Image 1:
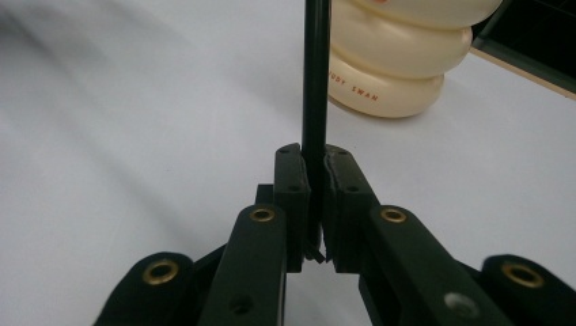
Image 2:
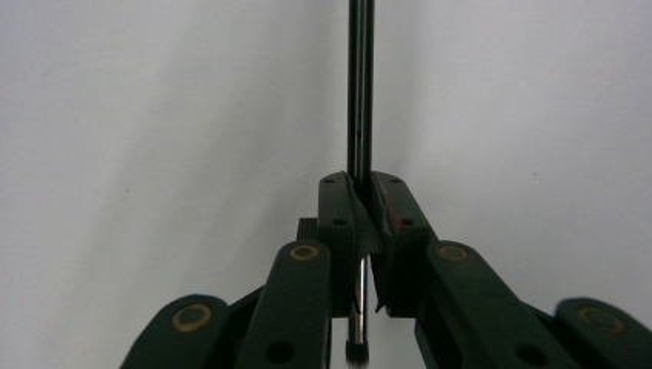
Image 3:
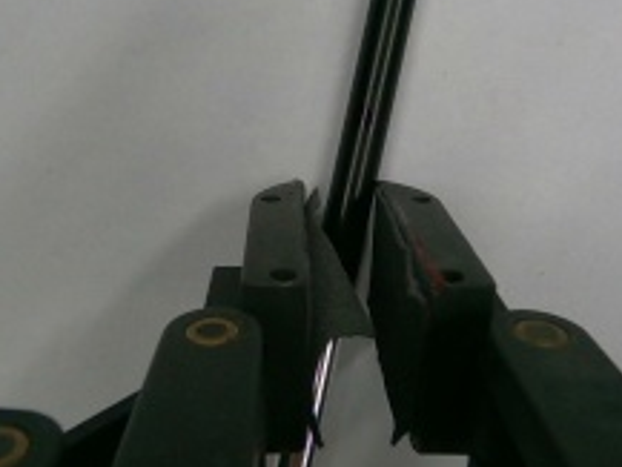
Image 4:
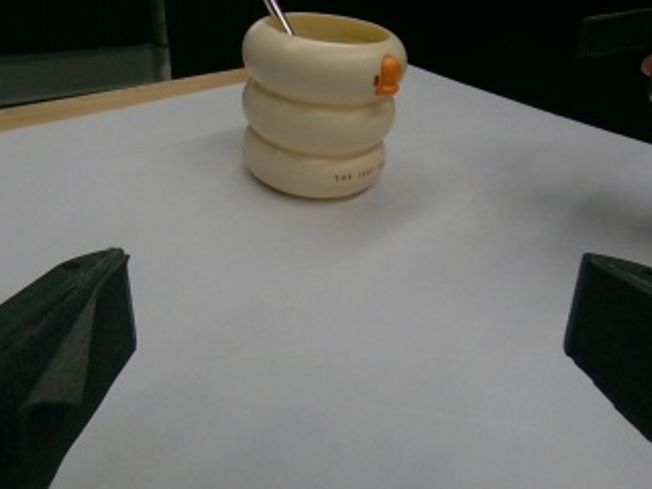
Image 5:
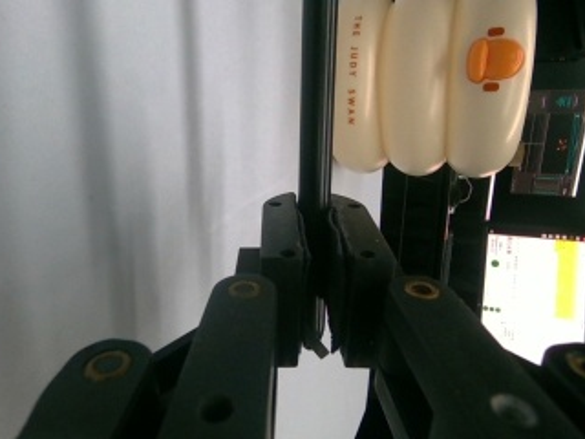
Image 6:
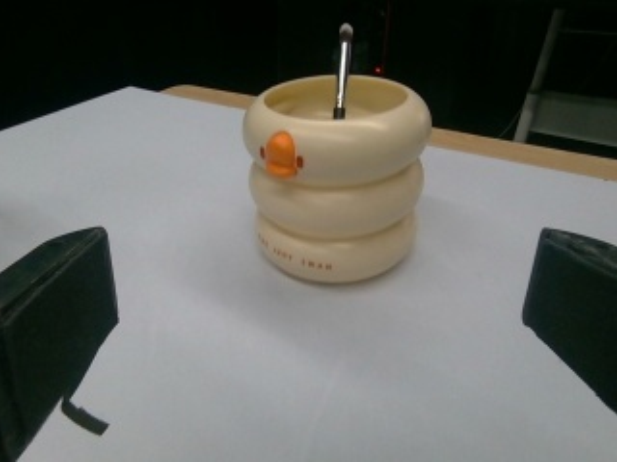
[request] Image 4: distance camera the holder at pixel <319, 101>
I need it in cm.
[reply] 24.8cm.
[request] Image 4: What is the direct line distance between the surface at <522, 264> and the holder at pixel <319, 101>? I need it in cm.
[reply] 15.6cm.
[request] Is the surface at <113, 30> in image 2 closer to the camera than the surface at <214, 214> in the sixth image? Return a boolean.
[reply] True
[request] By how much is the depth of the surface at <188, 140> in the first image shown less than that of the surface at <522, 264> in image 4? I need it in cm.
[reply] 11.1cm.
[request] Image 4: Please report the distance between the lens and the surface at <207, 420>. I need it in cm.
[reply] 16.3cm.
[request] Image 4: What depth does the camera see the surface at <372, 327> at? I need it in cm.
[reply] 21.4cm.
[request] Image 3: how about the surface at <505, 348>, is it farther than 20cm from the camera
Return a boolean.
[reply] False
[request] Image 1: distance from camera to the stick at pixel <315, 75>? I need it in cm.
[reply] 8.1cm.
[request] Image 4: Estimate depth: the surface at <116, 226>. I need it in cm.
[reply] 24.7cm.
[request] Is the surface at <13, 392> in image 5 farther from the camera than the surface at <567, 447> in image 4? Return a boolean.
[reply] False
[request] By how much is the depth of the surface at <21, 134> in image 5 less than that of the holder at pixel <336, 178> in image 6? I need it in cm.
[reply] 13.4cm.
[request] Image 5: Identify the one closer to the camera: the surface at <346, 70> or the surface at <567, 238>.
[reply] The surface at <346, 70>.
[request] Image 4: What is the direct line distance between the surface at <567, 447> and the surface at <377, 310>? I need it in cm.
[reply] 9.5cm.
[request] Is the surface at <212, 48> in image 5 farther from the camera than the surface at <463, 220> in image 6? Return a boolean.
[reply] False
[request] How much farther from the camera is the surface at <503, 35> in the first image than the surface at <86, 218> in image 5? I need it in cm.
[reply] 122.9cm.
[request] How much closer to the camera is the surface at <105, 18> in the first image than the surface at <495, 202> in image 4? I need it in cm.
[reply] 9.8cm.
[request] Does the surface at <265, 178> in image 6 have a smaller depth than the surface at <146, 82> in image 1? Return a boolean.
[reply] False
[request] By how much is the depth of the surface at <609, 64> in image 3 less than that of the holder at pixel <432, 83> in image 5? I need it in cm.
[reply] 7.5cm.
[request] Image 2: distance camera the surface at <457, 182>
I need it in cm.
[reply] 13.1cm.
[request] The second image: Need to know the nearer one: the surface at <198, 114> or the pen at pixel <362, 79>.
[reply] The pen at pixel <362, 79>.
